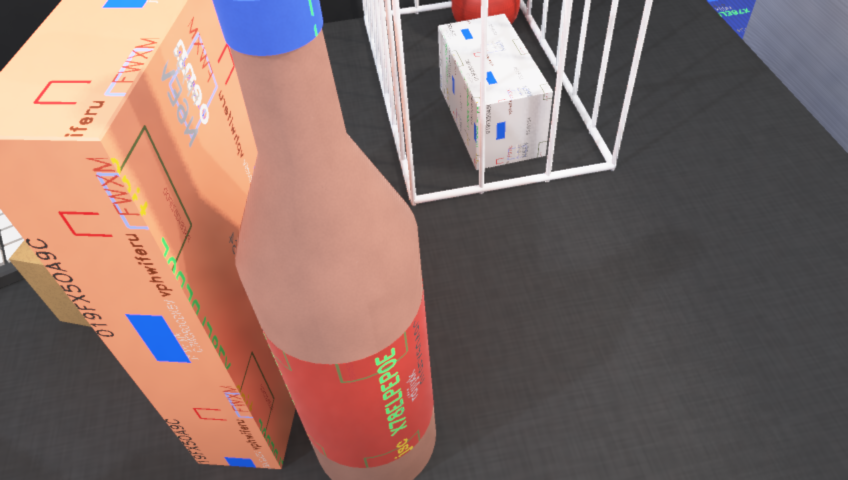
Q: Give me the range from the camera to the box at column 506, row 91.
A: 523 mm.
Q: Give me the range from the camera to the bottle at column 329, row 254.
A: 239 mm.
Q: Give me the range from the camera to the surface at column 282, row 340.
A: 272 mm.
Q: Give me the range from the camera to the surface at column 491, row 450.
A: 403 mm.
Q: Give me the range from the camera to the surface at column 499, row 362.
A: 443 mm.
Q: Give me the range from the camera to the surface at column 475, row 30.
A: 583 mm.
